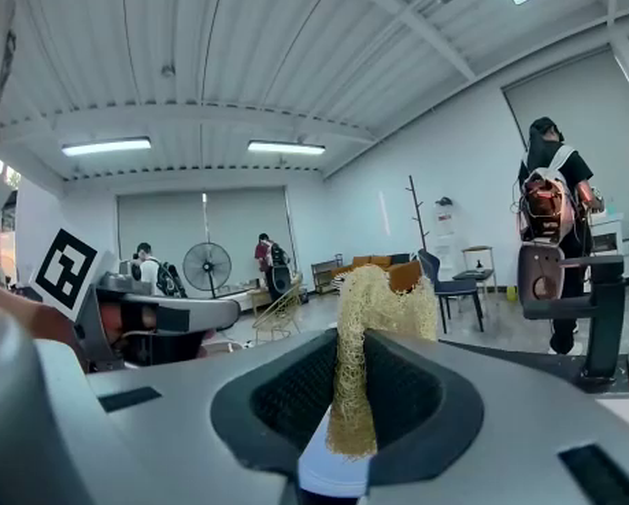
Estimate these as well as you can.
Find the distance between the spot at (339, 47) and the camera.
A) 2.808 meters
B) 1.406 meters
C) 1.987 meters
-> B)
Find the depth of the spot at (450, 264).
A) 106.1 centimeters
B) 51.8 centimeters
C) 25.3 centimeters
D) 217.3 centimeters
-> D)
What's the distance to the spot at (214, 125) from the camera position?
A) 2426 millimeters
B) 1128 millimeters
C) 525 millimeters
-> A)
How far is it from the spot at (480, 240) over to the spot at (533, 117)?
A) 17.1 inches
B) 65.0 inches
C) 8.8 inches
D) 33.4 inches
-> B)
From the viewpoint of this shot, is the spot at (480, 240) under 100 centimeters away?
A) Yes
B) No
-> B)
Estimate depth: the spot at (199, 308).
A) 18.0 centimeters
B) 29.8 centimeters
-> A)
